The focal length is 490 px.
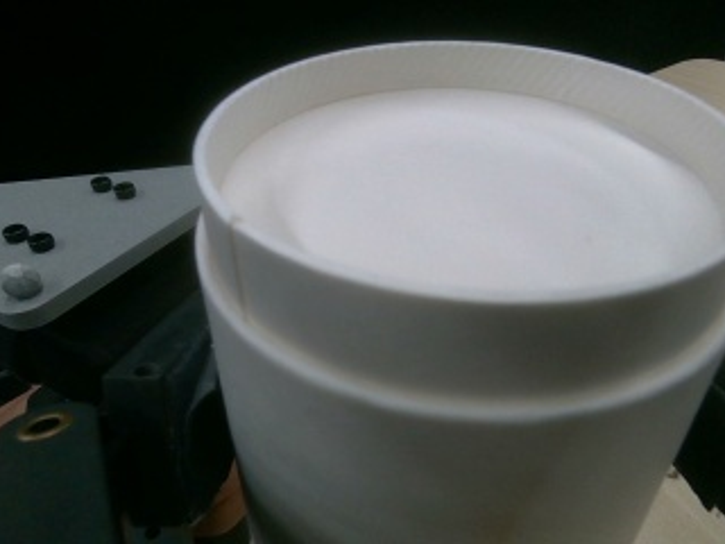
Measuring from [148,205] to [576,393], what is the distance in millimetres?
94

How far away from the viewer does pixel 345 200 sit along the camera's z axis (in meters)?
0.07

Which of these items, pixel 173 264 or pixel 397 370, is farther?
pixel 173 264

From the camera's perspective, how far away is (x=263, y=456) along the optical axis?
67mm

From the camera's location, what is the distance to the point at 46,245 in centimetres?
9.7

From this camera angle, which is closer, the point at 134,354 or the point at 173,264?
the point at 134,354

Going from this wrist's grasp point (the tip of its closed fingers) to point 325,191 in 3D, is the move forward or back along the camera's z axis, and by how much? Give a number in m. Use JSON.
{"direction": "back", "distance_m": 0.036}

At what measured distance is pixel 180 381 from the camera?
0.232 ft

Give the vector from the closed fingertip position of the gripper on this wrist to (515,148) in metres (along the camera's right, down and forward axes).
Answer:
(0.011, -0.027, -0.030)

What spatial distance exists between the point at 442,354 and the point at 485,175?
40 millimetres

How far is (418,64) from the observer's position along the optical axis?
0.304ft

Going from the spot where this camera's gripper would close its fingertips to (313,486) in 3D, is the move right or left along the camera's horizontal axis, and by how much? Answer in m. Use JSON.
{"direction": "left", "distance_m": 0.021}

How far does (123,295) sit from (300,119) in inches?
2.12

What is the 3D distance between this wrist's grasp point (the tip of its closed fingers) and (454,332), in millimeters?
67

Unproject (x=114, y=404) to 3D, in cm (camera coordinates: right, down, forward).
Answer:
(-3.3, 1.8, 6.8)

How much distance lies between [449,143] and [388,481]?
5.5cm

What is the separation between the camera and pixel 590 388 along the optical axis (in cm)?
5.0

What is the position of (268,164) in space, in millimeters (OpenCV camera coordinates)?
(-15, -17, 79)

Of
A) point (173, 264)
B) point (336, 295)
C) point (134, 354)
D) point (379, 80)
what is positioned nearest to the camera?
point (336, 295)

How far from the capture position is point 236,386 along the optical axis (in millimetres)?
64

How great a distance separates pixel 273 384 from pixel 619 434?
0.04 meters

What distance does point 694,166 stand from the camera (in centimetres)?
7.4

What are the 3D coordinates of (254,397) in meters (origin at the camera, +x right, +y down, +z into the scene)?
(-0.013, 0.015, 0.061)

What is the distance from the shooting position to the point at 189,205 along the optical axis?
10.9 cm

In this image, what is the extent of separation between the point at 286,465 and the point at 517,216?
0.153 feet

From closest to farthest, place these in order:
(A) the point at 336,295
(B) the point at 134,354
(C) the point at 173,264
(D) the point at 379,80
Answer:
(A) the point at 336,295 < (B) the point at 134,354 < (D) the point at 379,80 < (C) the point at 173,264

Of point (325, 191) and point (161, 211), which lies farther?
point (161, 211)
